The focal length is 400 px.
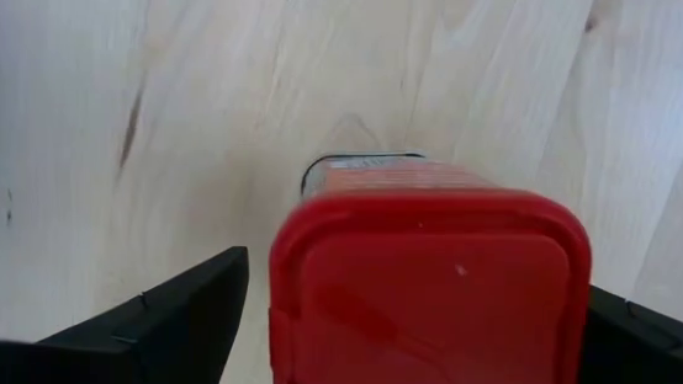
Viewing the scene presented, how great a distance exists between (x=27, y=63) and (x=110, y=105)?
2.9 cm

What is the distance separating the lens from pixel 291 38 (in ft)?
0.417

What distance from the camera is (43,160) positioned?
0.131 meters

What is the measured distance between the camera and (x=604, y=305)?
73mm

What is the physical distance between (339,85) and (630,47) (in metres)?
0.095

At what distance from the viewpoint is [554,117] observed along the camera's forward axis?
0.441 feet

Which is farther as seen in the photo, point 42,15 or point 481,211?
point 42,15

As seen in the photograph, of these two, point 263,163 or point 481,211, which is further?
point 263,163

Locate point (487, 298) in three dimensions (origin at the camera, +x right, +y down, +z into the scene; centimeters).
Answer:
(2.1, 1.5, 5.7)

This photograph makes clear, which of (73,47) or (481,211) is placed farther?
(73,47)

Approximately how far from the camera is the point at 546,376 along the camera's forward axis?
6.1 centimetres

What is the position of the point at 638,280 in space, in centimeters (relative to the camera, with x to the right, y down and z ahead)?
(10.7, 3.2, 14.6)

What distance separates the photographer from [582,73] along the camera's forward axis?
132 millimetres

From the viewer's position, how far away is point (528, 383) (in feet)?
0.199

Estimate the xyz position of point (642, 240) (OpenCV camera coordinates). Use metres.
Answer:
(0.107, 0.017, 0.143)

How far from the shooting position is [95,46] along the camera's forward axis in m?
0.125

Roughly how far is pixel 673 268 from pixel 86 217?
0.209m

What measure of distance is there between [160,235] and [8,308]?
0.064 m

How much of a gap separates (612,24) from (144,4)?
0.490 feet

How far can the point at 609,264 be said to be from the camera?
5.68 inches
